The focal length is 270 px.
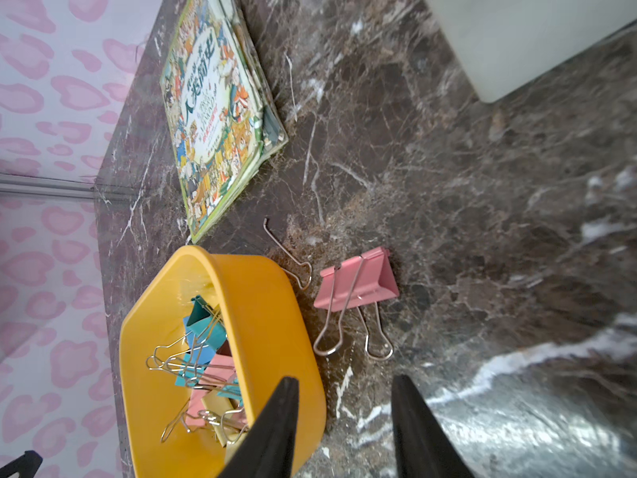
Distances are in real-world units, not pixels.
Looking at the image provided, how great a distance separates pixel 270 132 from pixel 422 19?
124 mm

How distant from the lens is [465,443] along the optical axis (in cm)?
12.9

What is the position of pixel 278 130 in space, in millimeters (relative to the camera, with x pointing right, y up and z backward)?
(-30, 79, -213)

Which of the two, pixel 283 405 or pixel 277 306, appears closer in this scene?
pixel 283 405

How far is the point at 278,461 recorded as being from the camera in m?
0.07

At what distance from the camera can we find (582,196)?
9.8cm

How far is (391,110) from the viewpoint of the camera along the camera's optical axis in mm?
154

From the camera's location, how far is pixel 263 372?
14.9cm

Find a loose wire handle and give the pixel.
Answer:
(289,254)

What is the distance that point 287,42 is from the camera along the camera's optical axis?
0.705 ft

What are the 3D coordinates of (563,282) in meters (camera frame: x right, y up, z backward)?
(0.101, -0.017, -0.102)

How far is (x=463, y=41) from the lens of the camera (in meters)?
0.08

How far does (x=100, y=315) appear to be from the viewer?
0.68 metres

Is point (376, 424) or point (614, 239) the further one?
point (376, 424)

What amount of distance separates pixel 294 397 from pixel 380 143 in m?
0.13

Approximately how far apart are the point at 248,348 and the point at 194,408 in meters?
0.19

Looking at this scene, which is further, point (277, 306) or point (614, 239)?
point (277, 306)

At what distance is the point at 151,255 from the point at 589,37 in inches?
19.77
